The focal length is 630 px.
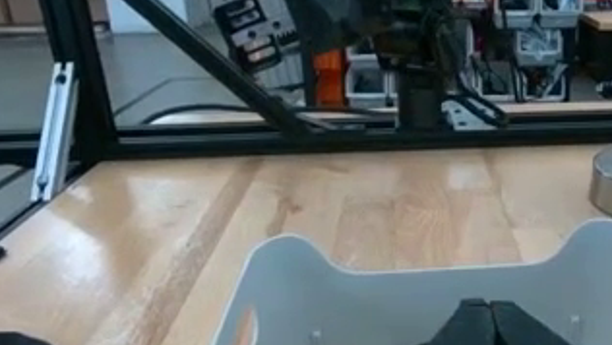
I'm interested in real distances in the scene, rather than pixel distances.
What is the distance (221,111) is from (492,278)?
0.50 m

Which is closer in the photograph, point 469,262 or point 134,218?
point 469,262

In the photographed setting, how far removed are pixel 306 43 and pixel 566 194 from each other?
0.24 m

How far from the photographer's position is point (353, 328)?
1.052 feet

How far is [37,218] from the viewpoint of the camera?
55.9cm

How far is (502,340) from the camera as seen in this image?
8.3cm

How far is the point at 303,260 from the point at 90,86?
0.42 meters

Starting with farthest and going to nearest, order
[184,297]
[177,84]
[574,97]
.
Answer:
[177,84] → [574,97] → [184,297]

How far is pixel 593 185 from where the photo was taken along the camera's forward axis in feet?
1.57

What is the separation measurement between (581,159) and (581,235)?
12.14 inches

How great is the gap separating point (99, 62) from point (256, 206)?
241mm

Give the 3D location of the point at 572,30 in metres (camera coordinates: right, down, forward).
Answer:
(0.791, -0.429, 1.799)

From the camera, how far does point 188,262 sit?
46.0cm

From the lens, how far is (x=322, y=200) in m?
0.54

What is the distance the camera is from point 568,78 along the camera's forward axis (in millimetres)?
1842

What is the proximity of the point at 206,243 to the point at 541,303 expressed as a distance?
26.3cm

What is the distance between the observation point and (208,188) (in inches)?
23.16

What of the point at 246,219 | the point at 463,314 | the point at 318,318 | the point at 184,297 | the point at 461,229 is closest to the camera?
the point at 463,314

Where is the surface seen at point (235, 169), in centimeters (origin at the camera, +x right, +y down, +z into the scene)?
(-6.4, -0.2, 62.6)

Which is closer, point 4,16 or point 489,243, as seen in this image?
point 489,243

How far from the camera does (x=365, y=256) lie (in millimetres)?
442

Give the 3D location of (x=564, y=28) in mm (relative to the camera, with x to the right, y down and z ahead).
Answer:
(753, -426, 1766)
